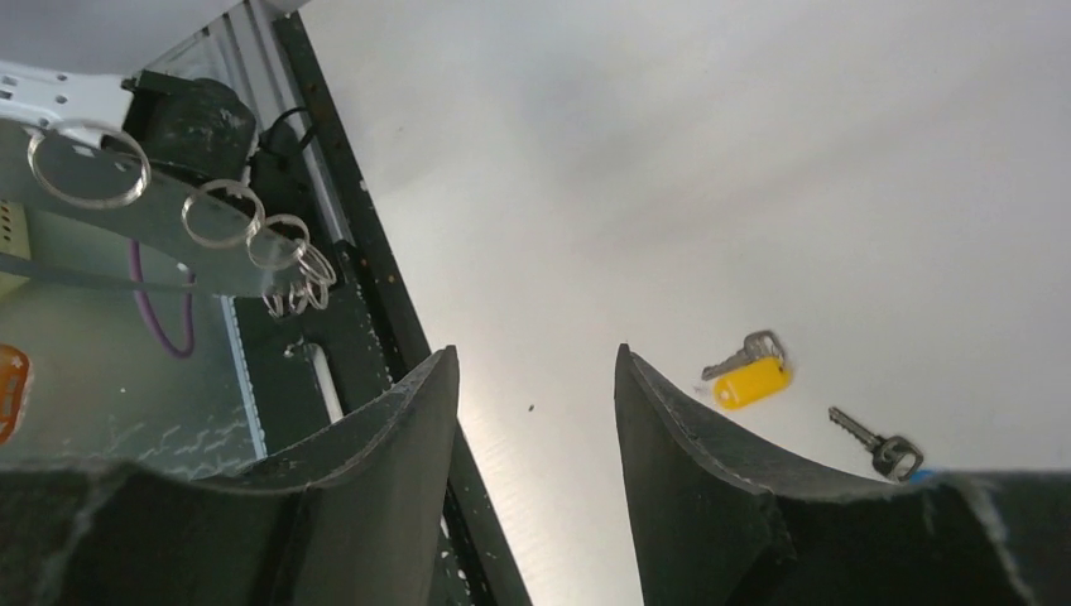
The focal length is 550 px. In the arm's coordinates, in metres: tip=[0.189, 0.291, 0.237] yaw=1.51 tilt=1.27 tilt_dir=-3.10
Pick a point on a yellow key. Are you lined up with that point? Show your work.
Yellow key: at (757, 379)
Where the gripper would land if lowered straight down: (637, 448)
Offset right in the picture ≈ 0.079 m
Offset up in the picture ≈ 0.040 m
Picture right, in the arm's axes = (cos(yaw), sin(yaw)) = (cos(1.51), sin(1.51)) = (0.061, 0.998)
Picture up, in the arm's axes = (-sin(yaw), cos(yaw)) = (-0.998, 0.061)
Move = offset right × picture right + offset up × picture up = 0.079 × (0.061, 0.998) + 0.040 × (-0.998, 0.061) = (-0.035, 0.081) m
Goal = tip + move = (0.189, 0.291) + (-0.035, 0.081) = (0.154, 0.372) m
Length of the move = √((-0.035)² + 0.081²) = 0.088 m
Lined up (within 0.02 m)? 0.088 ≥ 0.02, so no
